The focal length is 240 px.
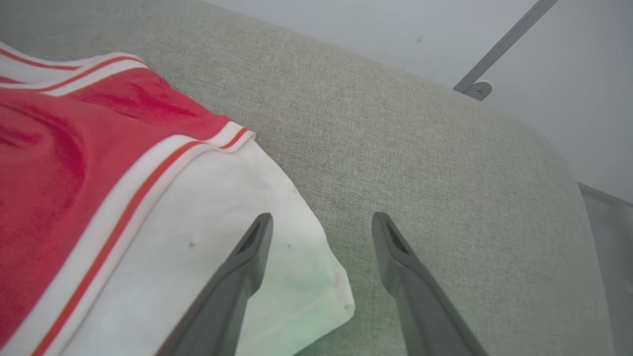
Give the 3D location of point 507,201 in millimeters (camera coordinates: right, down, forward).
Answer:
(163, 21, 204)

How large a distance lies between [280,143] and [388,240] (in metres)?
0.107

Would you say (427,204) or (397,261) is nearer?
(397,261)

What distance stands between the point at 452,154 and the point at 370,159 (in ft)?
0.264

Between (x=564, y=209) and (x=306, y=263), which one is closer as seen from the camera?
(x=306, y=263)

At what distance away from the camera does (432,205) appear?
181 mm

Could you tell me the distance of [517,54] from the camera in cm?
38.0

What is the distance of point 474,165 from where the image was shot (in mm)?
210

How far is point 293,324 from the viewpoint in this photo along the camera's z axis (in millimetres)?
126

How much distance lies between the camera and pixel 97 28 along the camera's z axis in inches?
6.99

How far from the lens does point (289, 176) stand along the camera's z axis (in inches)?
6.33

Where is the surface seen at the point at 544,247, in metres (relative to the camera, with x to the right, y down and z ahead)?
(0.191, 0.059, 0.195)

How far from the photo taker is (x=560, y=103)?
1.467 feet

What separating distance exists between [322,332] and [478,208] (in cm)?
15.3

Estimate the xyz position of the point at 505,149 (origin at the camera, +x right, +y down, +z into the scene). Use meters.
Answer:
(0.183, -0.027, 0.230)

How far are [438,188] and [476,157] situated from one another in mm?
60

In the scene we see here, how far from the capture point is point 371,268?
151 mm

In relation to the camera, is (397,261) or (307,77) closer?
(397,261)

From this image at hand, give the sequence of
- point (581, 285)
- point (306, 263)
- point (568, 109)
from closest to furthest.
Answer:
point (306, 263) < point (581, 285) < point (568, 109)

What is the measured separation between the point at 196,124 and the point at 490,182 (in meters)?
0.235

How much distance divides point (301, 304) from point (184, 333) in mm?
84

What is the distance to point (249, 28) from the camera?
0.213 m

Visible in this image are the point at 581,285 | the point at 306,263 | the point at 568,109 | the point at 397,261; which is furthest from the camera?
the point at 568,109
